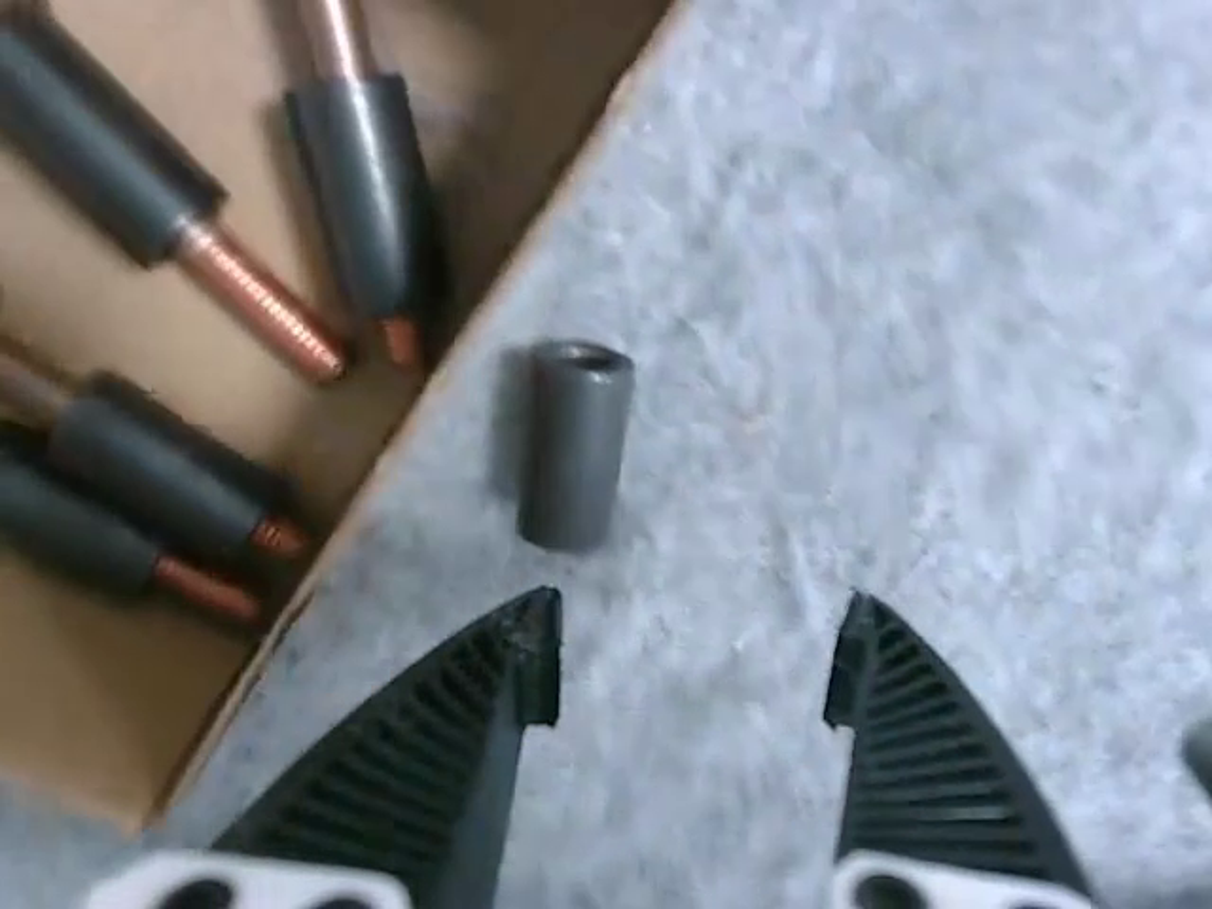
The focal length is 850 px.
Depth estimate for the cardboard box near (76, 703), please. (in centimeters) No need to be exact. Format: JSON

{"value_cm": 14}

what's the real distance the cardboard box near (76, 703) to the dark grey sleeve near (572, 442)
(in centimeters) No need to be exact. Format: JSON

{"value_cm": 9}

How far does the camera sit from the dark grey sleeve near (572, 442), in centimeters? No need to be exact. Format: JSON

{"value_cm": 15}

